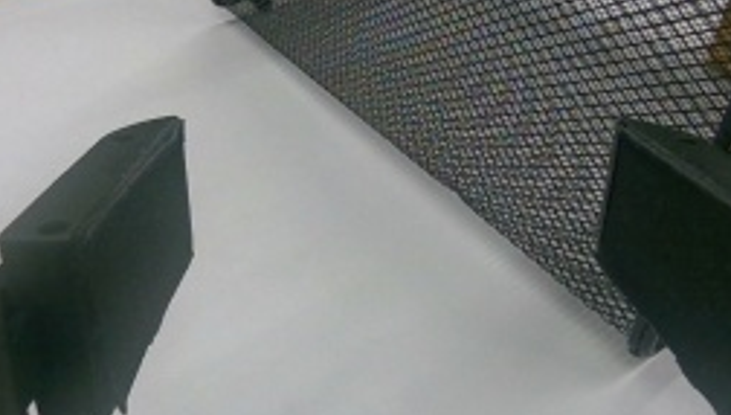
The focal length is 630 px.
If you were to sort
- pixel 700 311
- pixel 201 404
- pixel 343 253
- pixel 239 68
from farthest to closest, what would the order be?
pixel 239 68 > pixel 343 253 > pixel 201 404 > pixel 700 311

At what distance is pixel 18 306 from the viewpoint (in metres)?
0.073

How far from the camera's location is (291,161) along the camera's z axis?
0.904ft

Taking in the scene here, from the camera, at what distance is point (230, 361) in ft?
0.647

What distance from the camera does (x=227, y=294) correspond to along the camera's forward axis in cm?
21.8

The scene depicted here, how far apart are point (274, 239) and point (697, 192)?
0.173 meters

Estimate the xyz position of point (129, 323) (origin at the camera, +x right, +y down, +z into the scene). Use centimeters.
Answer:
(-3.1, 1.5, 8.4)

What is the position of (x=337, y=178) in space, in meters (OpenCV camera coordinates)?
(-0.012, -0.013, 0.266)

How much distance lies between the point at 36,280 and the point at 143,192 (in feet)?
0.066

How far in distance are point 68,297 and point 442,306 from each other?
0.511 ft

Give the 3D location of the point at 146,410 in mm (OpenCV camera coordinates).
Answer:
(-64, 59, 185)

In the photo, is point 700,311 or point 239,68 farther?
point 239,68

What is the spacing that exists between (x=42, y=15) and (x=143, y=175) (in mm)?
369

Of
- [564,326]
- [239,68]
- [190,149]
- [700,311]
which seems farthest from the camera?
[239,68]

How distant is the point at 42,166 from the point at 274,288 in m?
0.129

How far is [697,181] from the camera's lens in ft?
0.280

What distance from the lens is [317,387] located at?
0.190 m

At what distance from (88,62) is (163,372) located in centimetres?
22.0

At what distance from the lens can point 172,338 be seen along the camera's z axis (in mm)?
204

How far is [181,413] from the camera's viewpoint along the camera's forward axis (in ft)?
0.602

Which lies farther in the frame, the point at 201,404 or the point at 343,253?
the point at 343,253

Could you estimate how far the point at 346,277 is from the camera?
8.84 inches

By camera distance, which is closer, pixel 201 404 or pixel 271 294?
pixel 201 404
